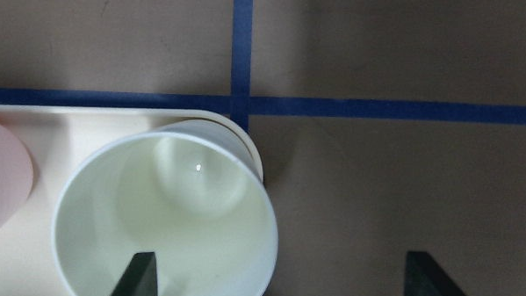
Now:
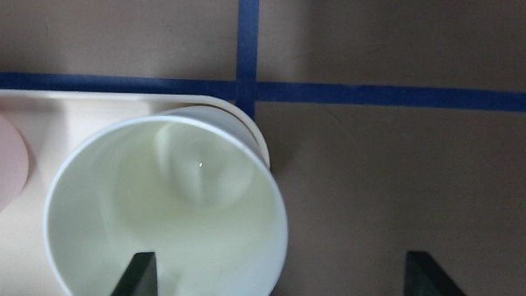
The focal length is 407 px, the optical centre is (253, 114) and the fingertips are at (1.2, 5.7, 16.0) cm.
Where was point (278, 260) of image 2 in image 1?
[269, 265]
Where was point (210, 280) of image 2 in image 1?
[206, 284]
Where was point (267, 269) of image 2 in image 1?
[259, 274]
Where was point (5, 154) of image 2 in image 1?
[11, 165]
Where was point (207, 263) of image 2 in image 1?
[204, 269]
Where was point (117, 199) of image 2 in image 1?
[119, 209]
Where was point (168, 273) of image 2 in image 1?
[166, 278]
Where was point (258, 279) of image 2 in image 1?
[251, 283]
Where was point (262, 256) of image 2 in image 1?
[254, 261]
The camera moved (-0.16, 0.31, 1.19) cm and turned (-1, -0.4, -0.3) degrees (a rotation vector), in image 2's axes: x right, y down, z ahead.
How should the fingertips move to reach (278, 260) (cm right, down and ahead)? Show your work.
Same point in image 1: (269, 265)
Lens distortion: small
Without the rotation = (269, 265) rotated by (1, 0.4, 0.3) degrees = (271, 257)
Disparity in x = 271 − 278 = -7 px, too small to triangulate
Estimated depth ≈ 13.9 cm
Right of the camera = (x − centre x) × depth ÷ focal length = (278 − 253) × 13.9 ÷ 407 = 0.9 cm
Down from the camera = (y − centre y) × depth ÷ focal length = (260 − 114) × 13.9 ÷ 407 = 5.0 cm
From the fingertips = (right, down, depth) − fingertips = (0.9, 5.0, 13.9) − (1.2, 5.7, 16.0) = (-0.3, -0.7, -2.1) cm
Between the fingers? maybe
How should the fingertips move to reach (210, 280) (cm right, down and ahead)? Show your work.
Same point in image 1: (206, 284)
Lens distortion: small
Without the rotation = (206, 284) rotated by (1, 0.4, 0.3) degrees = (208, 275)
Disparity in y = 275 − 280 = -5 px, too small to triangulate
Estimated depth ≈ 16.3 cm
Right of the camera = (x − centre x) × depth ÷ focal length = (210 − 253) × 16.3 ÷ 407 = -1.7 cm
Down from the camera = (y − centre y) × depth ÷ focal length = (280 − 114) × 16.3 ÷ 407 = 6.6 cm
From the fingertips = (right, down, depth) − fingertips = (-1.7, 6.6, 16.3) − (1.2, 5.7, 16.0) = (-2.9, 0.9, 0.3) cm
Between the fingers? maybe
